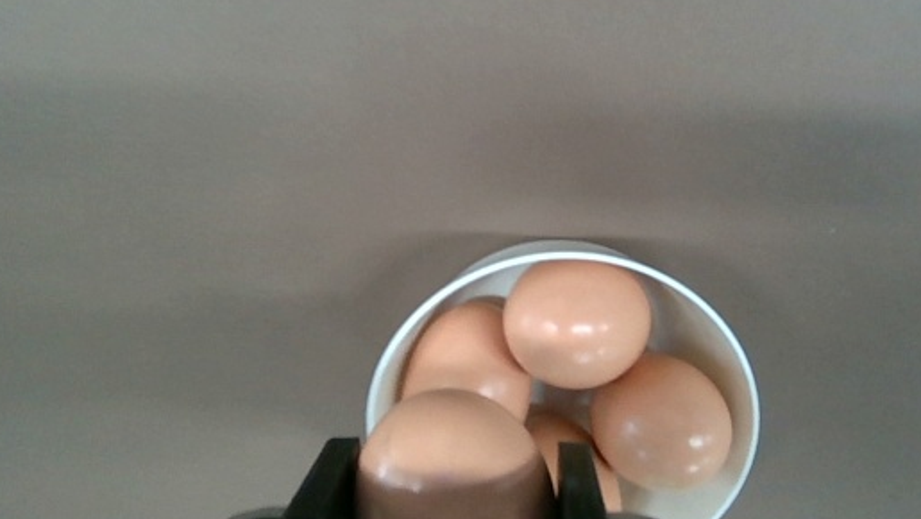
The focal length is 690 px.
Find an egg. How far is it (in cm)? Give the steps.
Position in the image: (659, 419)
Edge pixels: (612, 465), (715, 386)
Size in pixels = sqrt((715 - 612)^2 + (465 - 386)^2) = 130 px
Actual size ≈ 4.1 cm
Distance = focal length * actual size / size in pixels = 690 * 4.1 / 130 = 21.8 cm
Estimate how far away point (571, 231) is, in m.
0.240
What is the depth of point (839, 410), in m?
0.261
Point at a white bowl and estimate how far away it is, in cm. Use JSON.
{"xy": [691, 331], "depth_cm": 22.9}
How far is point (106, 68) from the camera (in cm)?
22.5
